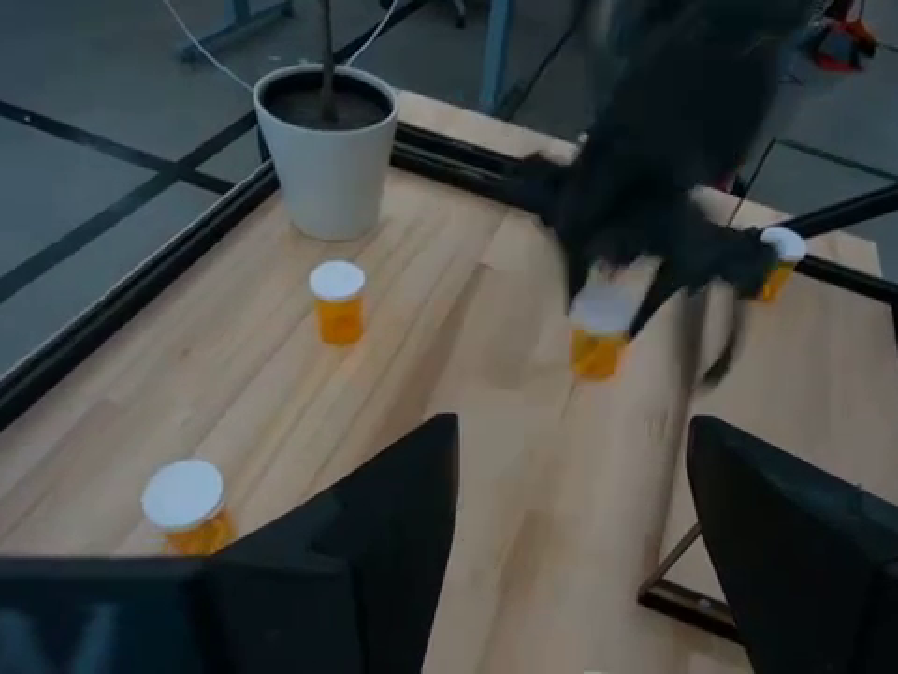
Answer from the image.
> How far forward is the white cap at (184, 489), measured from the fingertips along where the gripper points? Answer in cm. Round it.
22 cm
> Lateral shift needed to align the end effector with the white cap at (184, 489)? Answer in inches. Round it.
9 in to the left
